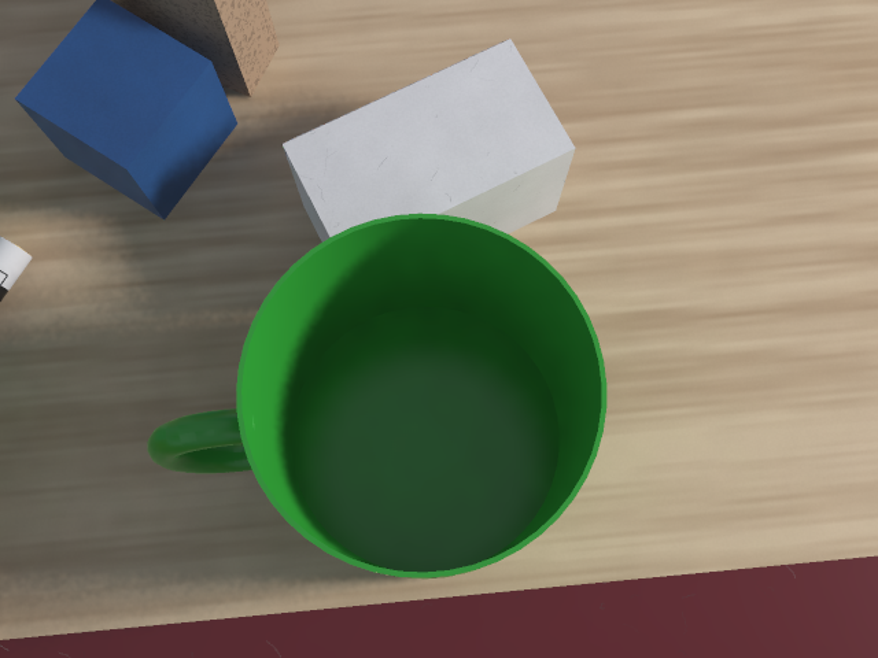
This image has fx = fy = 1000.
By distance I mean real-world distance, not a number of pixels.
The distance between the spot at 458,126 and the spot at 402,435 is 10.6 centimetres.
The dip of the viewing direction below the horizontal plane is 75 degrees.
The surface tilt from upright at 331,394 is 90 degrees.
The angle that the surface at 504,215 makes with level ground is 90 degrees.
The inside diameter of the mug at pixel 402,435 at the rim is 9.4 centimetres.
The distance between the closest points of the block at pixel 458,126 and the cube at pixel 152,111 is 4.1 centimetres.
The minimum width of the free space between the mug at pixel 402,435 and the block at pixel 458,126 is 0.6 centimetres.
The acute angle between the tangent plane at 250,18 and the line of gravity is 0 degrees.
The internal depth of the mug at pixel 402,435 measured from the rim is 8.6 centimetres.
